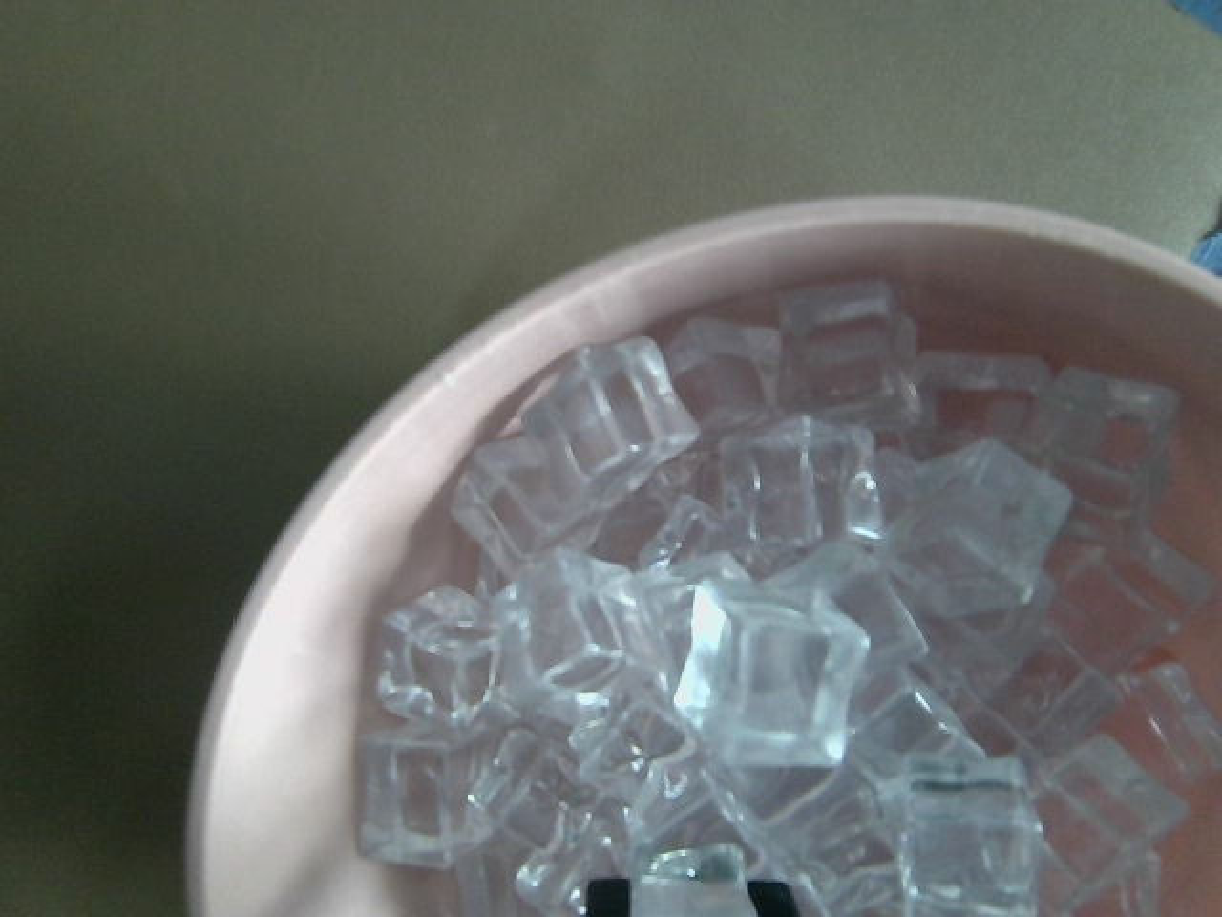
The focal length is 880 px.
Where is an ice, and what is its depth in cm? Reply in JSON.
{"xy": [846, 335], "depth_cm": 15.6}
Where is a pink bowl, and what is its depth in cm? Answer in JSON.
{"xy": [990, 276], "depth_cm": 13.7}
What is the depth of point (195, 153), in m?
0.209
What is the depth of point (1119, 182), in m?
0.218
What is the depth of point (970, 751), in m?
0.161
